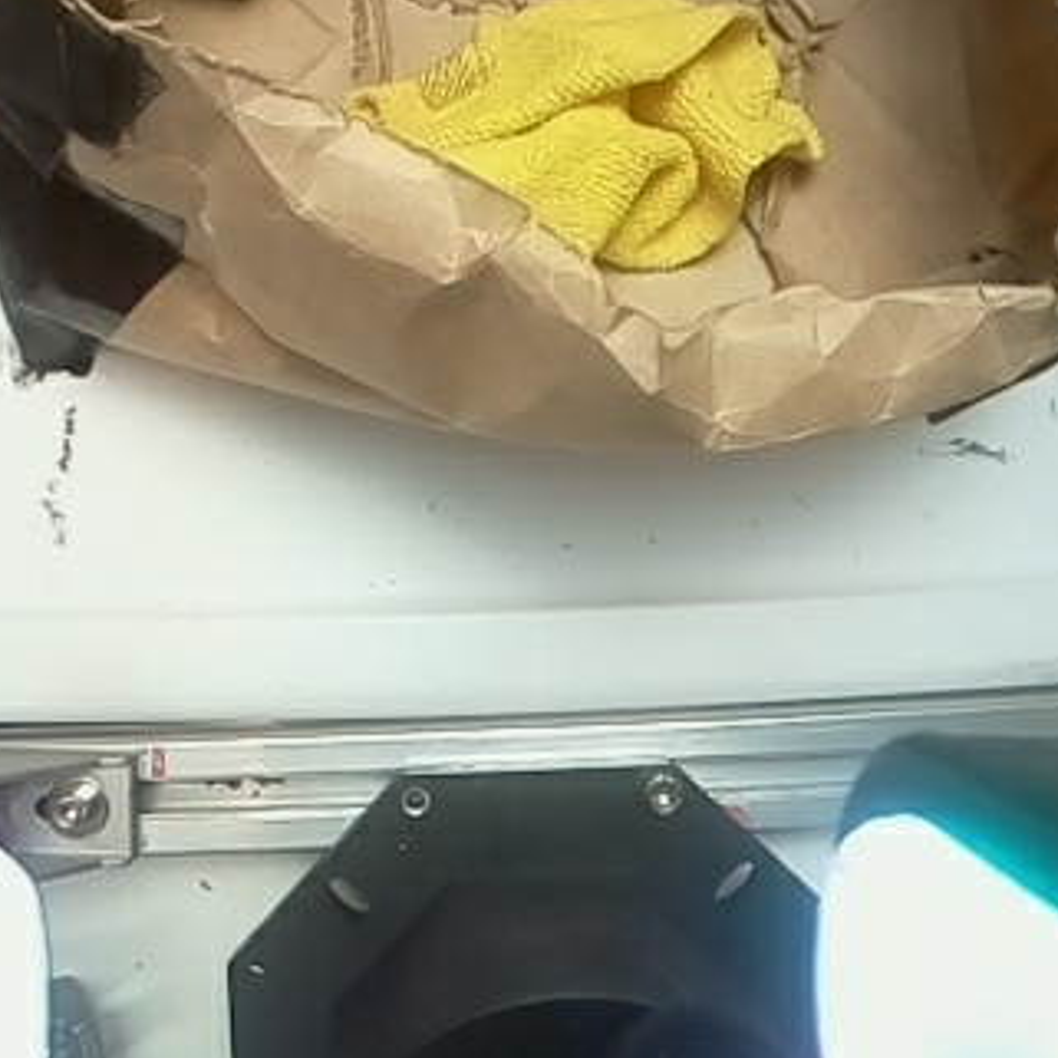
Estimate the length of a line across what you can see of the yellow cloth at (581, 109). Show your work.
Physical size ~ 7.1 cm
Edge pixels: (524, 12), (673, 265)
Size in the image = sqrt((673 - 524)**2 + (265 - 12)**2) = 294 px
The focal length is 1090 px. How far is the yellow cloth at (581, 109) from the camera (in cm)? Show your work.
Distance = focal length * physical size / size in the image = 1090 * 7.1 / 294 = 26.3 cm
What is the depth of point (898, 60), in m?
0.28
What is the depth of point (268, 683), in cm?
26.9
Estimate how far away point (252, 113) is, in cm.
17.5
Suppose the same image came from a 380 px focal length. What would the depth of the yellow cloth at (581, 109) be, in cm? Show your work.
Distance = focal length * physical size / size in the image = 380 * 7.1 / 294 = 9.2 cm
